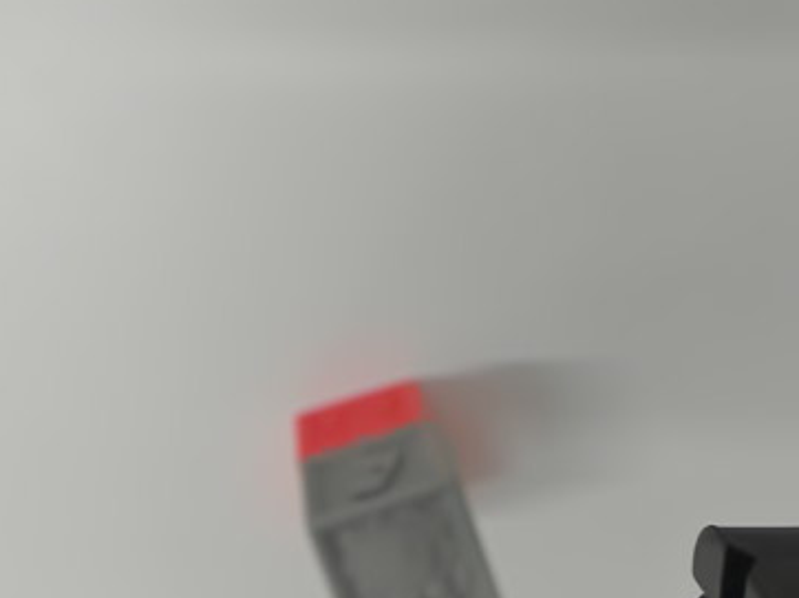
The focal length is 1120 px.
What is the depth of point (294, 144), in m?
0.453
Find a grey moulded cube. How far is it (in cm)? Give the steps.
Pixel: (382, 499)
Opposite edges: (320, 562), (469, 511)
Apparent span = sqrt((469 - 320)^2 + (562 - 511)^2) = 157 px
Real span ≈ 5.3 cm
Depth = focal length * real span / apparent span = 1120 * 5.3 / 157 = 37.8 cm
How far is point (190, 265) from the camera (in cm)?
46.4
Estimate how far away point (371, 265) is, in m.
0.465
